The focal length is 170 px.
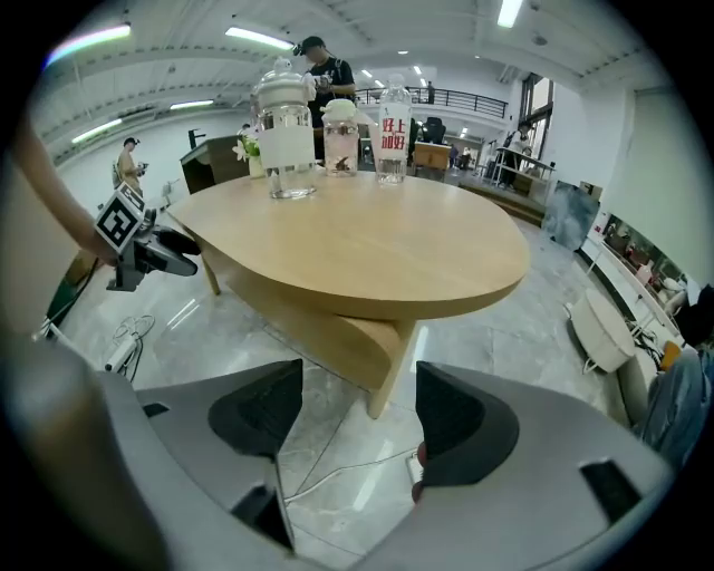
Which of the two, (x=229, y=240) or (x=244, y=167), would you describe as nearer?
(x=229, y=240)

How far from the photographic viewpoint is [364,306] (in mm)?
81

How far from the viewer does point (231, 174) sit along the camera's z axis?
100.3 centimetres

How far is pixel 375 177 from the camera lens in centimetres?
36.8

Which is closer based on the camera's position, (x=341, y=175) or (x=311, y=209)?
(x=311, y=209)

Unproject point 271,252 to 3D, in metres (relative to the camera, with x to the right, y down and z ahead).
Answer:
(-0.058, -0.020, 0.107)

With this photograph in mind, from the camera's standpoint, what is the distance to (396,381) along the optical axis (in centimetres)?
44.4

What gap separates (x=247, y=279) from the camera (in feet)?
0.34

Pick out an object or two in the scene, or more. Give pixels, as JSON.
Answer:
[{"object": "glass jar", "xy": [287, 137]}]

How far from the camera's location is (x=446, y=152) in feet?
6.90

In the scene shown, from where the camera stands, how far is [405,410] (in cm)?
38.2

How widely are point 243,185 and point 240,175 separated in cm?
109.0

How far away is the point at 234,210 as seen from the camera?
19.5 centimetres

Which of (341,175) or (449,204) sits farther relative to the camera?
(341,175)

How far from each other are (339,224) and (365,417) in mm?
468

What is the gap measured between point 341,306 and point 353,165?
407 mm

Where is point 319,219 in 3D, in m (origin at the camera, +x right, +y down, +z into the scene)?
(-0.035, -0.060, 0.152)

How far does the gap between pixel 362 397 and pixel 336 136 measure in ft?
2.17
